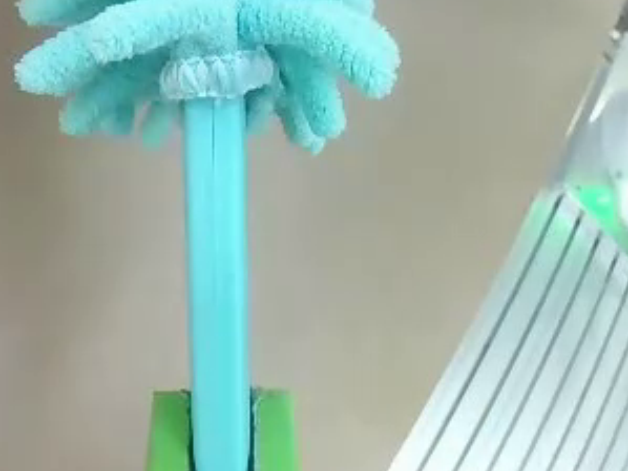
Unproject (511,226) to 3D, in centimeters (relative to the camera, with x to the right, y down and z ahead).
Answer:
(12.4, -0.6, 46.8)

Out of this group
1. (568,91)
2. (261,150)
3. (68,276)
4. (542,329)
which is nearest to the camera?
(68,276)

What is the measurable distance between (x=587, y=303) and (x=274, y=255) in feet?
1.333

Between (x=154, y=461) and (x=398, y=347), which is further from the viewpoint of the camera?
(x=398, y=347)

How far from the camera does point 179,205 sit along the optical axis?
1.214 feet

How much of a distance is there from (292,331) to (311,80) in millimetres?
265

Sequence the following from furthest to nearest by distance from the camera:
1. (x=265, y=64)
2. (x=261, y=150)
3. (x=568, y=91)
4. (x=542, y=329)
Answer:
1. (x=542, y=329)
2. (x=568, y=91)
3. (x=261, y=150)
4. (x=265, y=64)

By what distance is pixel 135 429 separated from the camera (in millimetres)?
339

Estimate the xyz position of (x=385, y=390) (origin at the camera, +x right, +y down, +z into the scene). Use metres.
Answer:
(0.039, 0.082, 0.404)

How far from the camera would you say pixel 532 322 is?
647 mm

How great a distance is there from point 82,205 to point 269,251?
0.098 m

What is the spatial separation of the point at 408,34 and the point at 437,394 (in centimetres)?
28.2

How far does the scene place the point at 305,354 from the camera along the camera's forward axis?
1.270 feet

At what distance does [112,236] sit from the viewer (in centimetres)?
35.2

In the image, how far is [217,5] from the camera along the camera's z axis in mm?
111

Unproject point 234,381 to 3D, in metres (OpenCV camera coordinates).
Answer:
(-0.013, 0.025, 0.127)

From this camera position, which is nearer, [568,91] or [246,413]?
[246,413]

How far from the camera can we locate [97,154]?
355 mm

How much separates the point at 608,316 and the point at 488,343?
0.510ft

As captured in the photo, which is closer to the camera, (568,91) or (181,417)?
(181,417)

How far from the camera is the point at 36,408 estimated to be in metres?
0.319

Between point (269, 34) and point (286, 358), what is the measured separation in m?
0.279

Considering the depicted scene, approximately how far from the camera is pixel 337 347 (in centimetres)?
39.6
